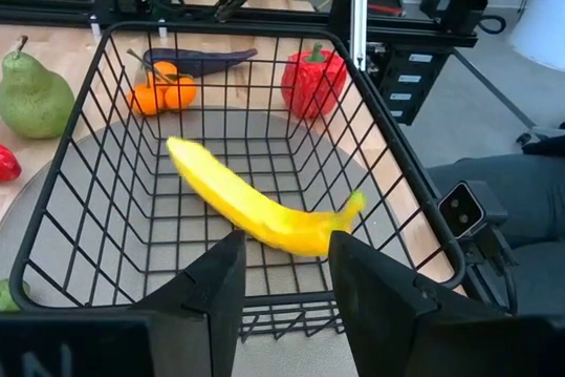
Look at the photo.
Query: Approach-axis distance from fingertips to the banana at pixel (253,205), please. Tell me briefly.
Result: The banana at pixel (253,205): 183 mm.
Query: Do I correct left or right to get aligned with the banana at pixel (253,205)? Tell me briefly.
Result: Looks like left.
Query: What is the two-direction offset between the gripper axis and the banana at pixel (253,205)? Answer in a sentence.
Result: It's 13 mm left and 58 mm down in the gripper's frame.
